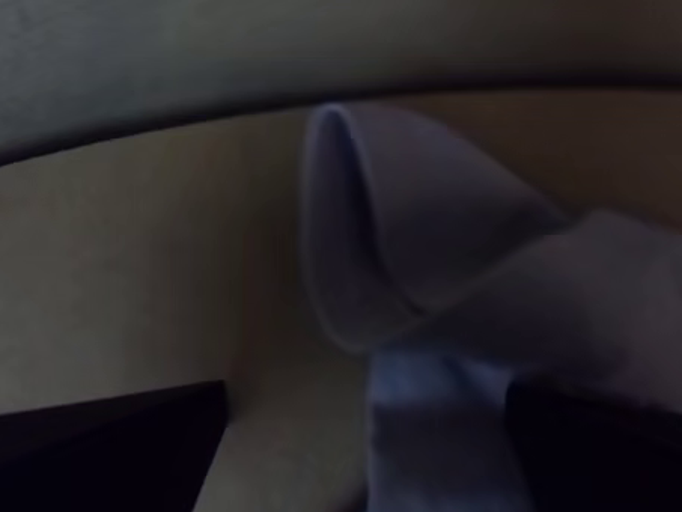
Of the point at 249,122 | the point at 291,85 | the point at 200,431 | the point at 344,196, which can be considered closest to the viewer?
the point at 200,431

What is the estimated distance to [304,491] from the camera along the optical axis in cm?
11.0

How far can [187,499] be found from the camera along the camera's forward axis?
91 millimetres

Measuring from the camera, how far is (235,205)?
13.4cm

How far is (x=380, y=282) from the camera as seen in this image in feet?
0.376

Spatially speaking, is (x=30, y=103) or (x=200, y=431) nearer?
(x=200, y=431)

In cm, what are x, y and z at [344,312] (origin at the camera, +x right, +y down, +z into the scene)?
(0.1, 1.2, 11.4)

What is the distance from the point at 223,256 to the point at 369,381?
48 mm

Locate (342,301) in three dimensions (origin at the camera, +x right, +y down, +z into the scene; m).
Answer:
(0.000, 0.010, 0.114)

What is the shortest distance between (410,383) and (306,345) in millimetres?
26

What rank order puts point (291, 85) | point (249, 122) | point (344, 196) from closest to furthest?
1. point (344, 196)
2. point (249, 122)
3. point (291, 85)

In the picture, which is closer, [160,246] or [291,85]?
[160,246]

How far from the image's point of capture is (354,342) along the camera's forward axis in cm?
11.3

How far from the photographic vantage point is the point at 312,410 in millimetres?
116

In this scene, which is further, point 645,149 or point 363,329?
point 645,149

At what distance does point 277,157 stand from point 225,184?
0.016 m

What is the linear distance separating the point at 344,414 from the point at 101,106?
0.123 meters

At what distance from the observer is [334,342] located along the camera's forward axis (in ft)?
0.382

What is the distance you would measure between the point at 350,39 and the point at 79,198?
92 millimetres

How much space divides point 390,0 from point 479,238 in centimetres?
7.4

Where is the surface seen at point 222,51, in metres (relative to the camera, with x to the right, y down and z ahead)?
(-0.036, -0.061, 0.144)

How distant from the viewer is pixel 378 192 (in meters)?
0.113

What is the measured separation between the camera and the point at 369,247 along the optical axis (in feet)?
0.380
